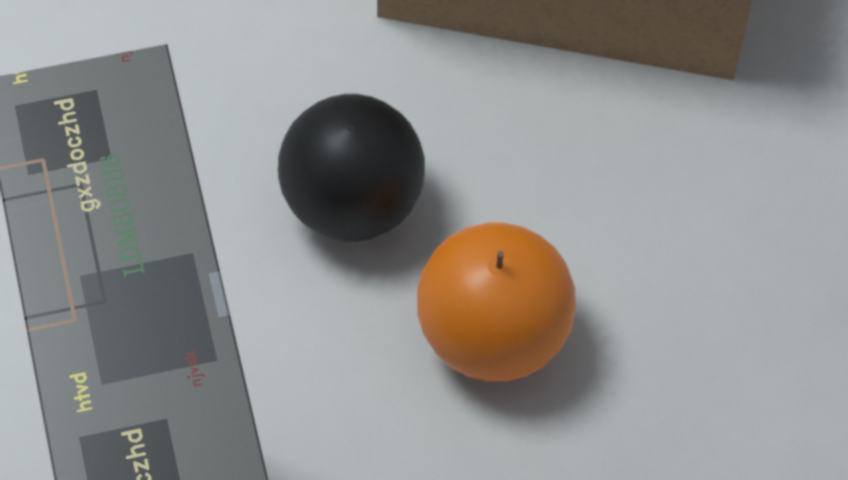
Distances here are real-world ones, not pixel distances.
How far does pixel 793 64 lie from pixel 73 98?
0.432m

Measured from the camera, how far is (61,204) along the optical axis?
0.710m

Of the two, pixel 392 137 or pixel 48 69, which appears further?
pixel 392 137

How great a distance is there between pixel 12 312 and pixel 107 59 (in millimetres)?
293

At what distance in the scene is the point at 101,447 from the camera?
67.3 centimetres

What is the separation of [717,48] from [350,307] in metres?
0.191

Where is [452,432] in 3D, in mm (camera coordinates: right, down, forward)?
(11, 76, 983)

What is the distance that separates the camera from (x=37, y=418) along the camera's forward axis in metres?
0.983

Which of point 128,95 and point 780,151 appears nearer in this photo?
point 128,95

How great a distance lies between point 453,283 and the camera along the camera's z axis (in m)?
0.955

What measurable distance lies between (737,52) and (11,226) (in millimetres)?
428

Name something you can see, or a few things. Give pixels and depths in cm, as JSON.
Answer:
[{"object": "ball", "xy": [351, 167], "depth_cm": 97.7}]

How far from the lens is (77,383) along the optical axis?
2.238ft

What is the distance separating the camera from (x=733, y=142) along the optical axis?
1051 mm

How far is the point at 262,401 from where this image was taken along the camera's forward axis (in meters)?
0.988

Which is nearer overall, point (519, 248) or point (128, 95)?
point (128, 95)

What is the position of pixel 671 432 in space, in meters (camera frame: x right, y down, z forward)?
(0.098, 0.076, 0.985)

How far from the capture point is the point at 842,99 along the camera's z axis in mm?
1062
